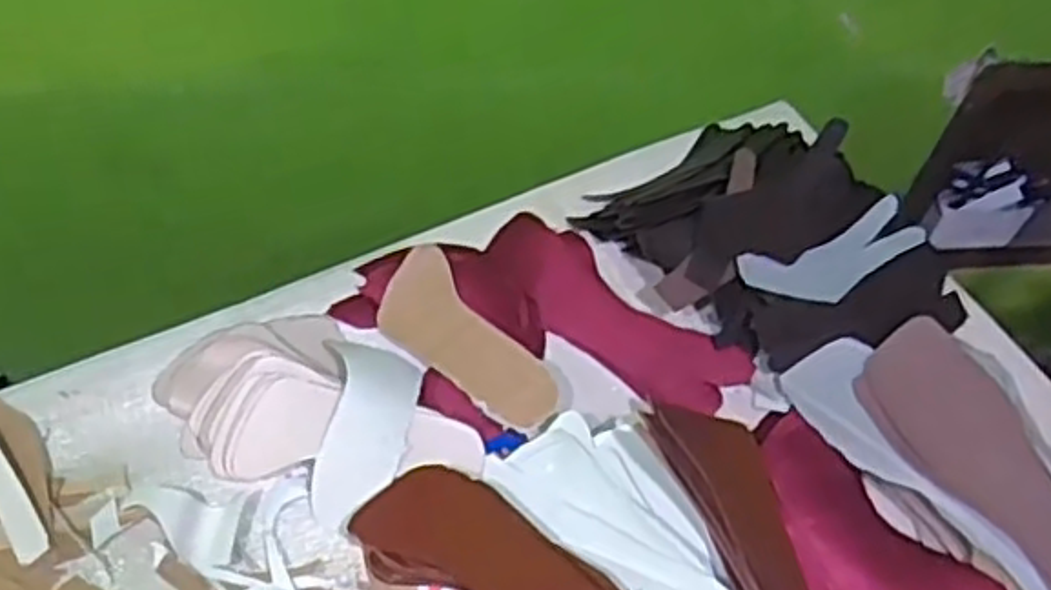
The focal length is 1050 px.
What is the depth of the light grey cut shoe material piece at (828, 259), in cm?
79.2
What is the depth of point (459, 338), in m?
0.77
